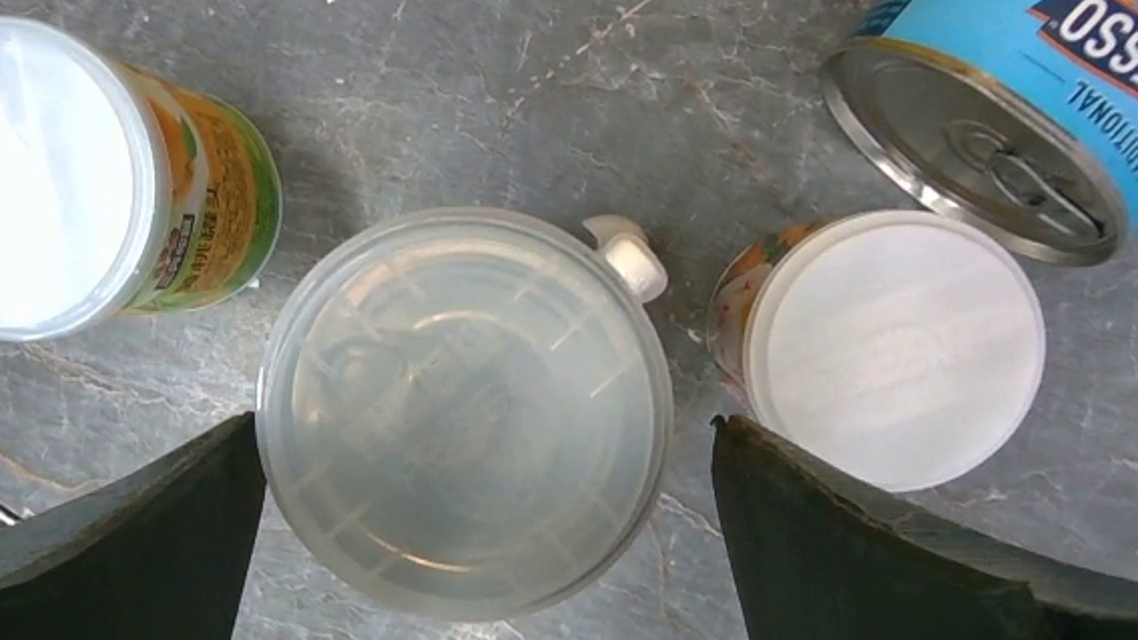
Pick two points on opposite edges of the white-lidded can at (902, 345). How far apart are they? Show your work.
Real size ≈ 8.6 cm
Edges: (743, 253), (1024, 416)
Size in pixels = √((1024 - 743)² + (416 - 253)²) = 325 px
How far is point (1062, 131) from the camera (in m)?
0.160
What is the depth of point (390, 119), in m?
0.256
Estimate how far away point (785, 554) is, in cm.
11.4
